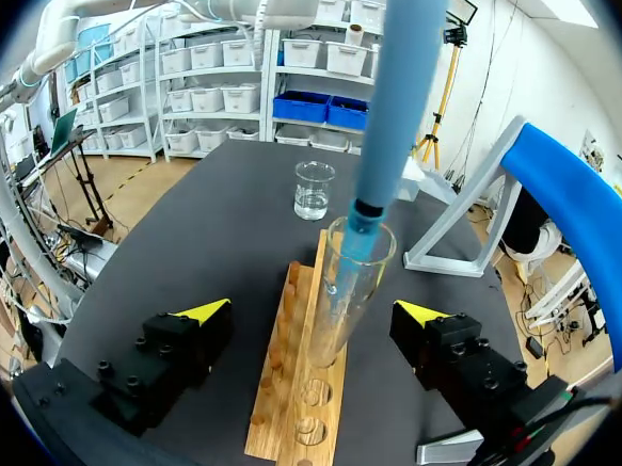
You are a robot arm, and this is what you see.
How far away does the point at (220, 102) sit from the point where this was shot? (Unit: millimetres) 1649
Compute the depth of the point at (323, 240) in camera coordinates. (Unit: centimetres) 23.2
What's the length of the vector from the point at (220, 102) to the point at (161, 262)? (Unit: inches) 75.4
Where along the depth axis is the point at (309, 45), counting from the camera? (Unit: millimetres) 1204
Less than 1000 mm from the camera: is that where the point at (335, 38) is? nope
